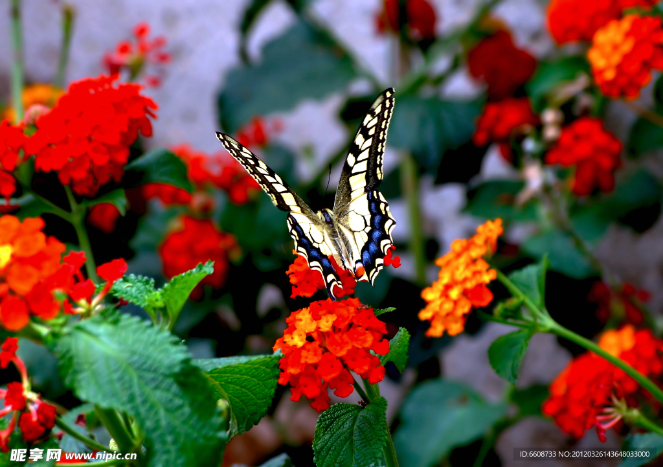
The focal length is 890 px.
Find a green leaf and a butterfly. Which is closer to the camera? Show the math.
Green leaf: pixel (284, 77), depth ≈ 43.4 cm
Butterfly: pixel (351, 203), depth ≈ 30.4 cm
Compare the depths: 30.4 < 43.4
Closer: butterfly
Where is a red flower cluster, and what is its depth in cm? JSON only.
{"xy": [90, 132], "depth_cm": 25.9}
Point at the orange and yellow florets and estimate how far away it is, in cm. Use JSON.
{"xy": [461, 281], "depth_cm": 25.3}
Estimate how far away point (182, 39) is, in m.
0.597
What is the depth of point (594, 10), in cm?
35.0
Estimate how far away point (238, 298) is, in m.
0.404
